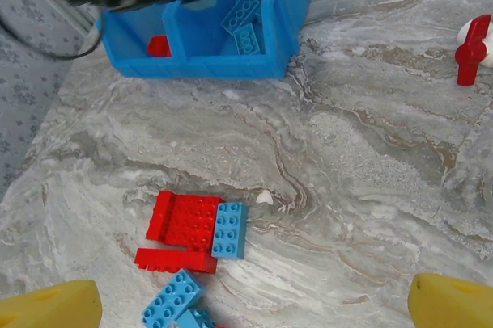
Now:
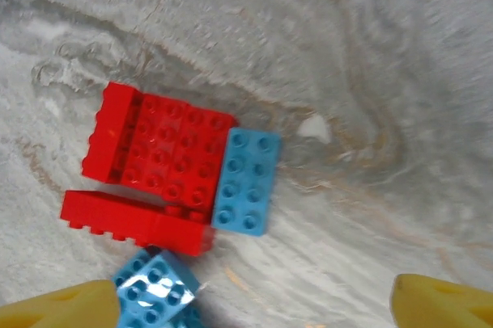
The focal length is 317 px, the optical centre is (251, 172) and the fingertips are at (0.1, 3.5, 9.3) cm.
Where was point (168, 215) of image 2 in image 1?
[188, 251]
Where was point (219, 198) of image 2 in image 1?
[214, 239]
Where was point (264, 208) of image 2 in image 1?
[237, 242]
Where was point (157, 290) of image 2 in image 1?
[180, 287]
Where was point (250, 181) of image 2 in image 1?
[228, 227]
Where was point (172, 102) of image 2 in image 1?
[190, 196]
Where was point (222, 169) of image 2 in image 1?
[215, 225]
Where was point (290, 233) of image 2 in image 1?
[256, 257]
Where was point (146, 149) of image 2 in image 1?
[178, 221]
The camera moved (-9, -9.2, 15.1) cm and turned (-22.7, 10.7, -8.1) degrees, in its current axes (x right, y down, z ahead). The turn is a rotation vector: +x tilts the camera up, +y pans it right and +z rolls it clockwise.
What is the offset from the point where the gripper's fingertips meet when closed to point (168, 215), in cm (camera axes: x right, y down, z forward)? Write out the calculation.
Match in image 1: (188, 251)
Lens distortion: small
With the camera's turn undone = (188, 251) rotated by (22.7, -10.7, 8.1) degrees = (122, 110)
Shift in y = 110 - 215 = -105 px
Pixels from centre = 110 - 172 = -62 px
Depth = (focal length * move down - pixels from centre * move ahead) / shift = (317 * (-9.2) - (-62) * 15.1) / (-105) = (-2916.4 - (-936.2)) / (-105) = -1980.2 / (-105) = 18.9 cm
Right of the camera = (x - centre x) * depth / focal length = (168 - 251) * 18.9 / 317 = -4.9 cm
Down from the camera = (y - centre y) * depth / focal length = (215 - 172) * 18.9 / 317 = 2.6 cm
From the fingertips = (right, down, depth) - fingertips = (-4.9, 2.6, 18.9) - (0.1, 3.5, 9.3) = (-5.0, -0.9, 9.6) cm
Between the fingers? no
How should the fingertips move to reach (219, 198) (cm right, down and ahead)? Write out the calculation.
Match in image 1: (214, 239)
Lens distortion: small
With the camera's turn undone = (214, 239) rotated by (22.7, -10.7, 8.1) degrees = (151, 101)
Shift in y = 101 - 198 = -97 px
Pixels from centre = 101 - 172 = -71 px
Depth = (focal length * move down - pixels from centre * move ahead) / shift = (317 * (-9.2) - (-71) * 15.1) / (-97) = (-2916.4 - (-1072.1)) / (-97) = -1844.3 / (-97) = 19.0 cm
Right of the camera = (x - centre x) * depth / focal length = (219 - 251) * 19.0 / 317 = -1.9 cm
Down from the camera = (y - centre y) * depth / focal length = (198 - 172) * 19.0 / 317 = 1.6 cm
From the fingertips = (right, down, depth) - fingertips = (-1.9, 1.6, 19.0) - (0.1, 3.5, 9.3) = (-2.0, -1.9, 9.7) cm
Between the fingers? no
